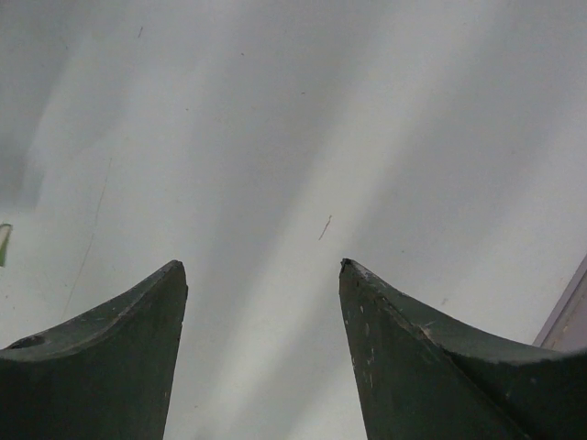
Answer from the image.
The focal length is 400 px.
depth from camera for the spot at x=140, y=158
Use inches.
around 13.7 inches
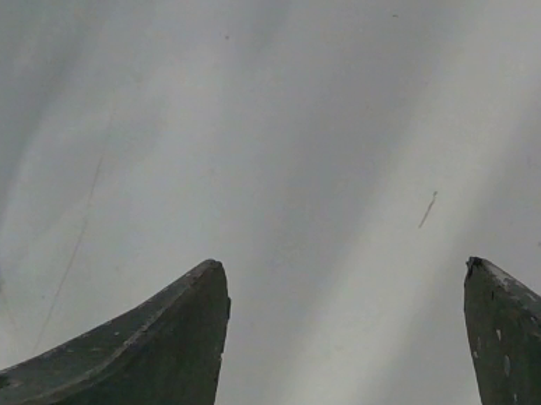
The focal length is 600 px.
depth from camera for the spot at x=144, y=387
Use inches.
around 3.5 inches
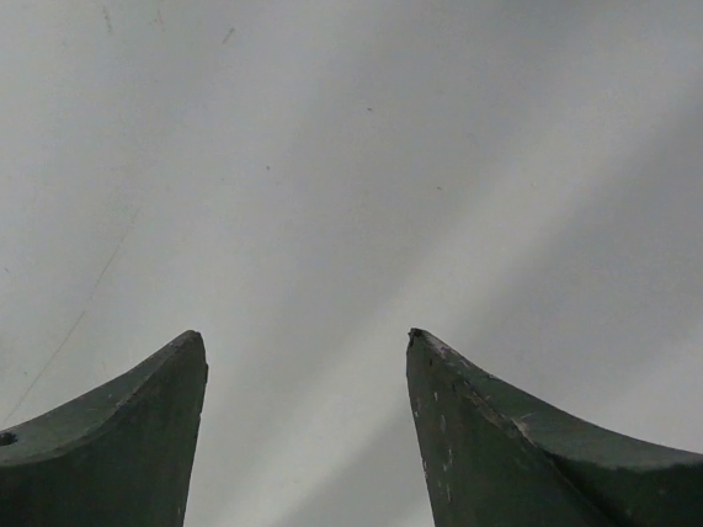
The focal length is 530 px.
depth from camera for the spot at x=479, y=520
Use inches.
around 3.4 inches
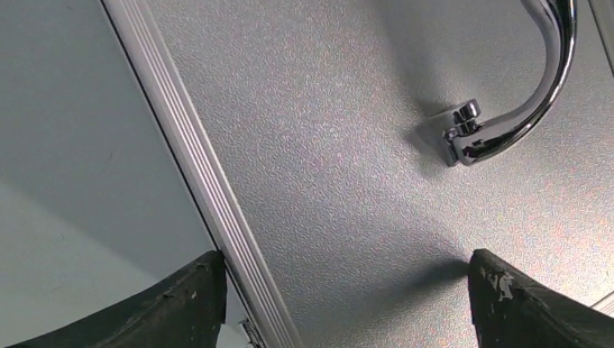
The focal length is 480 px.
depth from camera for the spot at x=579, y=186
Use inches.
around 6.4 inches
